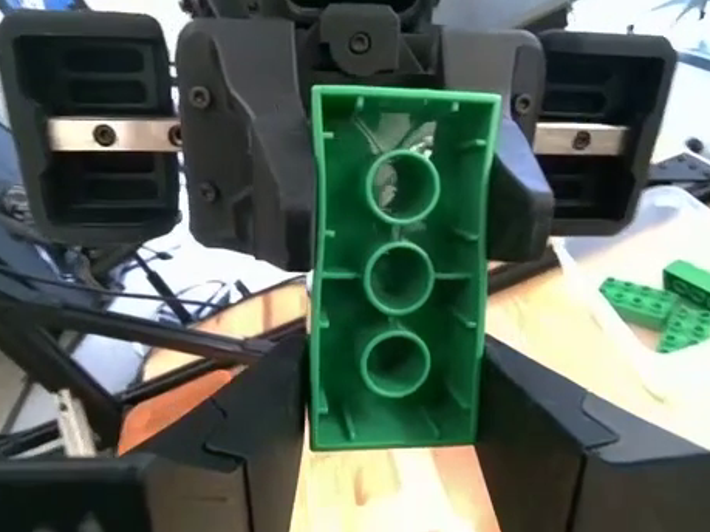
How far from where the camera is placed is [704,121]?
214.8cm

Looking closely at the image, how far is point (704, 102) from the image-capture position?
88.64 inches

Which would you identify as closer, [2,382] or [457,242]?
[457,242]

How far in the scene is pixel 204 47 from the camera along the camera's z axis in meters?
0.12

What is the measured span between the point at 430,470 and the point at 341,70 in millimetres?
379

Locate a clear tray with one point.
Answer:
(639, 251)

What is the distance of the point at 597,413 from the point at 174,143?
125mm

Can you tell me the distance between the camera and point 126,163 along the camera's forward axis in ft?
0.49

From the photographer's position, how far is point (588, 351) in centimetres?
46.7

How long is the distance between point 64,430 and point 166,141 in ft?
1.72

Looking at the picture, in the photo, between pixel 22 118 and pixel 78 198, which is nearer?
pixel 22 118

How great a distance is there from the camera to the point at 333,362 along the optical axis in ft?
0.34

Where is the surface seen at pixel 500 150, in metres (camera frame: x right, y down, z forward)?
(0.027, -0.022, 0.095)

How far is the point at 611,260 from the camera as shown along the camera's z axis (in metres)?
0.54

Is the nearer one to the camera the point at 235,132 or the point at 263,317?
the point at 235,132

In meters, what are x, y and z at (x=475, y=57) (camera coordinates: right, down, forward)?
(0.031, -0.054, 0.130)

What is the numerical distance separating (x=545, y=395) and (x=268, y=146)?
64 millimetres

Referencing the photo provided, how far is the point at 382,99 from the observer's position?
3.53 inches
